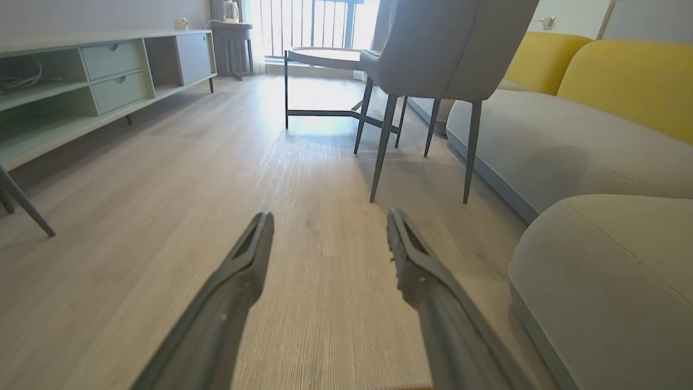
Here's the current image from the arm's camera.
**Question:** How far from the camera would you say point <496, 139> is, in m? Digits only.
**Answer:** 1.238

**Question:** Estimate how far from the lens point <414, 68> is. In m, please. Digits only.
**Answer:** 0.907

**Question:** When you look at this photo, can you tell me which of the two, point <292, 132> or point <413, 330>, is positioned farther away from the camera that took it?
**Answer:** point <292, 132>

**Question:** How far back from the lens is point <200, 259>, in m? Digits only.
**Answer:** 0.817

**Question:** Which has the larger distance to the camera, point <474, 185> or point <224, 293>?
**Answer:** point <474, 185>

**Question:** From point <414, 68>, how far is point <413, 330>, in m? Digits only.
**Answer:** 0.759

